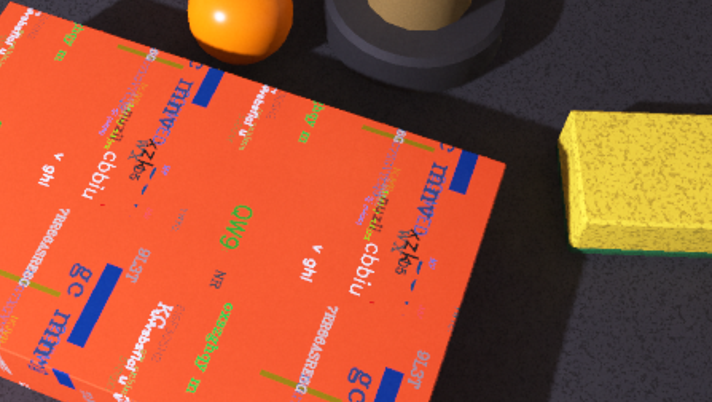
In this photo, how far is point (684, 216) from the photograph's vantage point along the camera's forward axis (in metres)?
0.581

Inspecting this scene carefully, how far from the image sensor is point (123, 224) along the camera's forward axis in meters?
0.537

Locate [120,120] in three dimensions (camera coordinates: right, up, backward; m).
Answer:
(-0.129, 0.044, -0.566)

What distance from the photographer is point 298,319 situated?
1.703ft

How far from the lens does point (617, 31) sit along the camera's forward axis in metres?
0.687

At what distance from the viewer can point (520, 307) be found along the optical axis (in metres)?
0.592

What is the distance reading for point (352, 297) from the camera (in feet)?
1.728

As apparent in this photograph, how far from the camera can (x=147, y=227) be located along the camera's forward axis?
537 mm

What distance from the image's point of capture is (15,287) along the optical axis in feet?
1.696

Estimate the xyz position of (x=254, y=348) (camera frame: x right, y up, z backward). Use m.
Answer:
(-0.049, -0.071, -0.511)

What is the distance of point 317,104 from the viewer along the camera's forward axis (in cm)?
57.9
